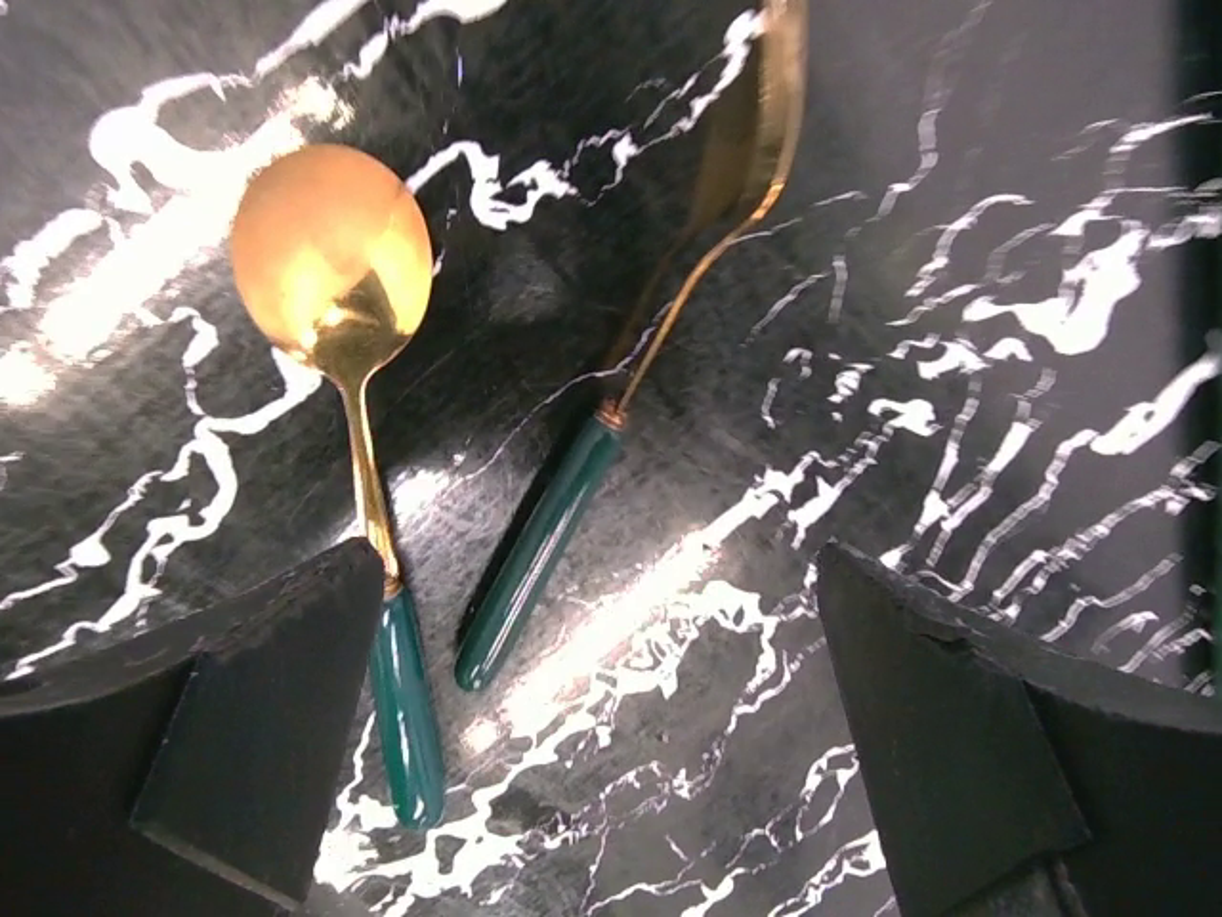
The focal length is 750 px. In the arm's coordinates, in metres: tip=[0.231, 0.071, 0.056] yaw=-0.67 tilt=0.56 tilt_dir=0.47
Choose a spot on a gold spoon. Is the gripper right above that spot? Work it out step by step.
Gold spoon: at (329, 247)
Where the gripper would land: (561, 481)
Error right in the picture ≈ -0.050 m
Error up in the picture ≈ 0.058 m
Picture right, in the arm's axes = (cos(yaw), sin(yaw)) = (cos(-0.67), sin(-0.67)) = (0.784, -0.621)
Picture up, in the arm's axes = (-sin(yaw), cos(yaw)) = (0.621, 0.784)
Move = error right * picture right + error up * picture up = -0.050 * (0.784, -0.621) + 0.058 * (0.621, 0.784) = (-0.003, 0.077) m
Goal = tip + move = (0.231, 0.071) + (-0.003, 0.077) = (0.228, 0.148) m
Distance to move = sqrt((-0.003)^2 + 0.077^2) = 0.077 m
Lined up (within 0.02 m)? 0.077 >= 0.02, so no
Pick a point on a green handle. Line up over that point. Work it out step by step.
Green handle: at (499, 619)
Where the gripper would land: (561, 481)
Error right in the picture ≈ -0.017 m
Error up in the picture ≈ -0.038 m
Picture right, in the arm's axes = (cos(yaw), sin(yaw)) = (cos(-0.67), sin(-0.67)) = (0.784, -0.621)
Picture up, in the arm's axes = (-sin(yaw), cos(yaw)) = (0.621, 0.784)
Move = error right * picture right + error up * picture up = -0.017 * (0.784, -0.621) + (-0.038) * (0.621, 0.784) = (-0.037, -0.019) m
Goal = tip + move = (0.231, 0.071) + (-0.037, -0.019) = (0.194, 0.052) m
Distance to move = sqrt((-0.037)^2 + (-0.019)^2) = 0.042 m
Lined up already (within 0.02 m)? 0.042 >= 0.02, so no
